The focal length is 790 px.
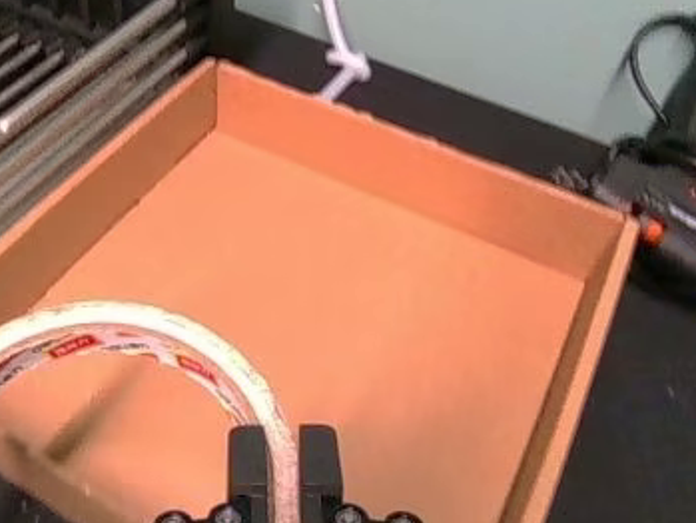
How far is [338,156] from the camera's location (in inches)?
14.30

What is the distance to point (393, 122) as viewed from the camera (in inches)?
16.09

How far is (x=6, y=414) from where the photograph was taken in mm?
269

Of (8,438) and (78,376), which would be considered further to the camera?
(78,376)

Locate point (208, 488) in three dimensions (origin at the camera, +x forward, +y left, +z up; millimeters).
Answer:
(261, 47, -75)

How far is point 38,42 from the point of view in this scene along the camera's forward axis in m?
0.402

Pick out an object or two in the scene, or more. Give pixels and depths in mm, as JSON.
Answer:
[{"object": "brown box", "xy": [351, 256], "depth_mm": 340}, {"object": "white tape", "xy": [78, 320], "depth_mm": 187}]

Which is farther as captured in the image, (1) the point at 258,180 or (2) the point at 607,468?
(1) the point at 258,180

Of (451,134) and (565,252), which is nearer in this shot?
(565,252)

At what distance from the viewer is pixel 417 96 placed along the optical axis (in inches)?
16.78

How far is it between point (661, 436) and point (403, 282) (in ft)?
0.357

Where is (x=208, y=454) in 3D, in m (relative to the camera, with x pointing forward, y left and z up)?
(0.269, 0.048, -0.065)

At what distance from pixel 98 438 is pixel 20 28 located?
0.843ft

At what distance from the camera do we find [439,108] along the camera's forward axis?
0.421 meters

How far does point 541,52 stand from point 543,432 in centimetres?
21.3

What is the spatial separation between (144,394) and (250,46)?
0.787 feet

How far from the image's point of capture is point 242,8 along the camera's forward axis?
0.477m

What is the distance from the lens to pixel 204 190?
0.356m
